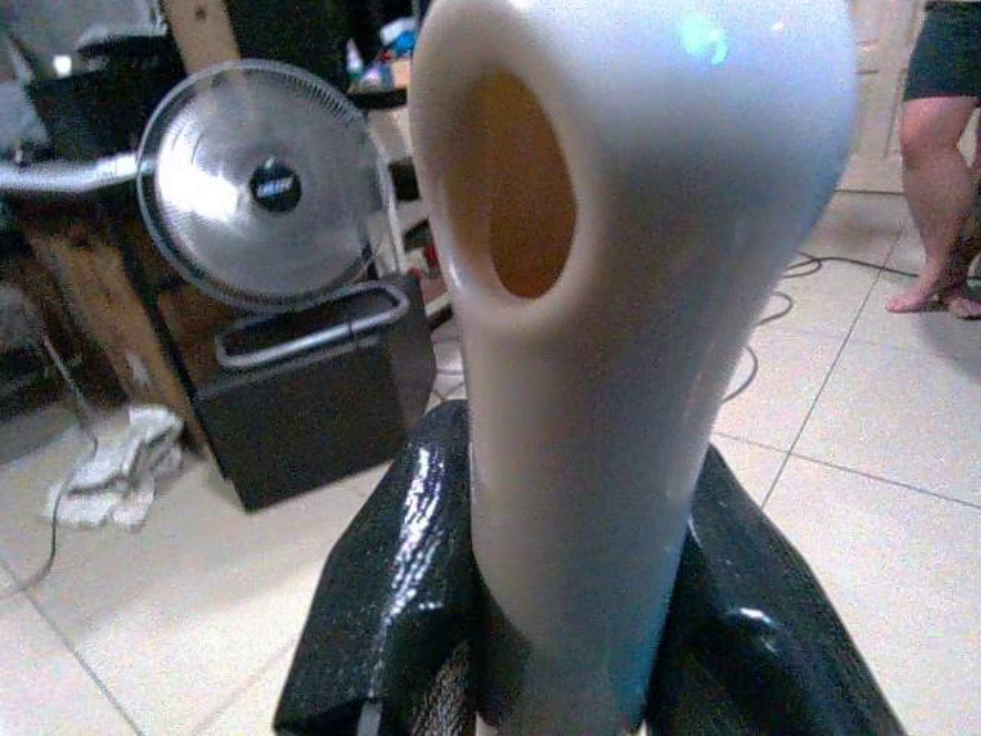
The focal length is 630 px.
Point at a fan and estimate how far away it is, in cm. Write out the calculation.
Pixel: (264, 183)
Edges: (221, 65), (317, 345)
Span in the image = sqrt((317 - 221)^2 + (345 - 65)^2) = 296 px
Real span ≈ 48.2 cm
Distance = focal length * real span / span in the image = 630 * 48.2 / 296 = 102.6 cm
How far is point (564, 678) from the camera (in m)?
0.061
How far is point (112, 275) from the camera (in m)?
1.202
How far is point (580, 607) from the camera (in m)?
0.057
